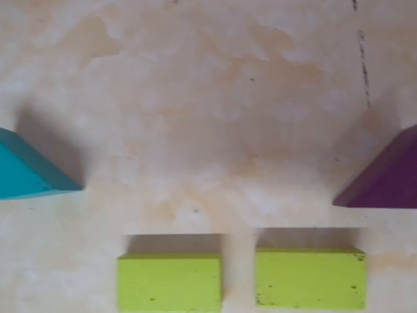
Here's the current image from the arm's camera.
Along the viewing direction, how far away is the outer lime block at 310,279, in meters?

0.171 m

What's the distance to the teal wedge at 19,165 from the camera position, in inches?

6.6 in

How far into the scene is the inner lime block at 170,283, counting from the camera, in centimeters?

17.6 cm

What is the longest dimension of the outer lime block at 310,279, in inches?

2.3 in

